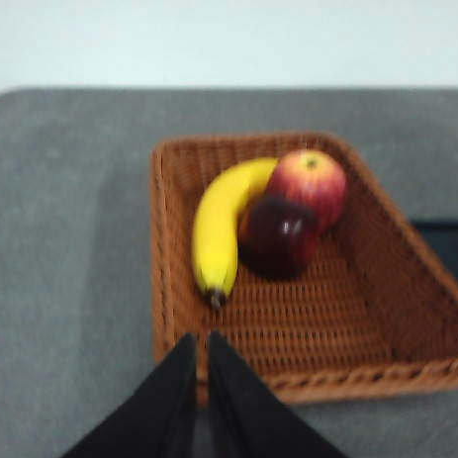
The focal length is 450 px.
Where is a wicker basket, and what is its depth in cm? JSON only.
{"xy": [315, 298], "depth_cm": 35.1}
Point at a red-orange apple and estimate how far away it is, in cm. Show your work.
Position in the image: (311, 182)
Endpoints: (279, 160), (343, 208)
Span in pixels = √((343 - 279)² + (208 - 160)²) = 80 px
Real span ≈ 6.8 cm
Depth = focal length × real span / span in pixels = 450 × 6.8 / 80 = 38.2 cm
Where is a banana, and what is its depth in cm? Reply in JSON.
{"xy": [220, 227], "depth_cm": 35.5}
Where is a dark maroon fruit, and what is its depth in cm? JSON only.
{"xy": [278, 237], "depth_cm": 33.4}
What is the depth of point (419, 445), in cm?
27.2
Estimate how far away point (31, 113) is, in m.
0.634
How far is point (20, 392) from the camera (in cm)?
29.7
